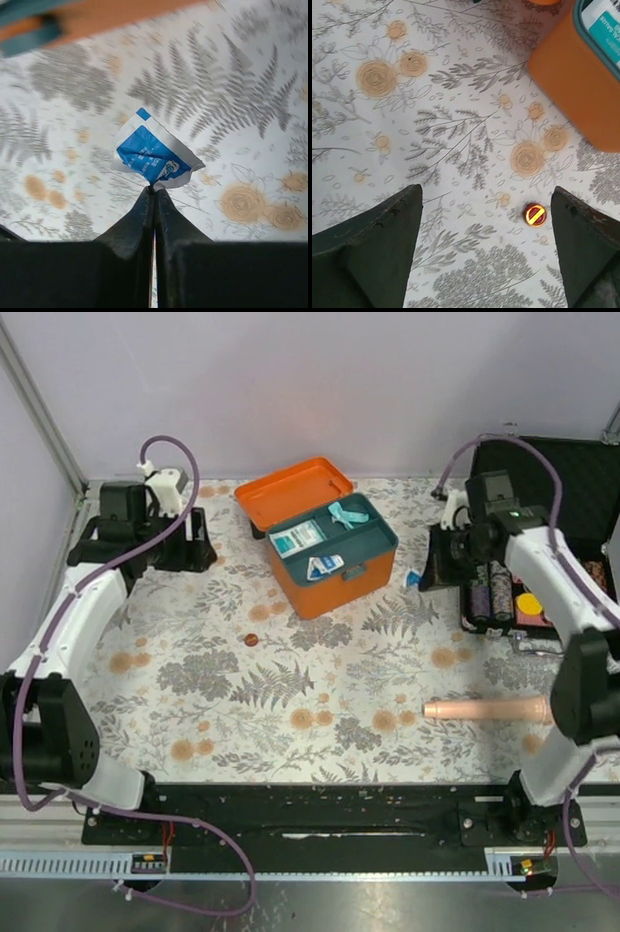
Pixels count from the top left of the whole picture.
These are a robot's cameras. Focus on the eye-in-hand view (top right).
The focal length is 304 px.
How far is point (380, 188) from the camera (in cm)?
31.1
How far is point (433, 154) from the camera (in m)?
0.32
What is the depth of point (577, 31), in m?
0.22
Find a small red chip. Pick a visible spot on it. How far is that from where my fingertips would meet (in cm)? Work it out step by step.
Where the fingertips would meet: pixel (484, 192), depth ≈ 14.9 cm
Small red chip: pixel (534, 214), depth ≈ 33.5 cm
Ahead = object depth - fingertip depth = 33.5 - 14.9 = 18.6 cm
Right of the fingertips ≈ 5.2 cm
Down from the fingertips ≈ 4.8 cm
Total distance = sqrt(ahead^2 + right^2 + down^2) = sqrt(18.6^2 + 5.2^2 + 4.8^2) = 19.9 cm
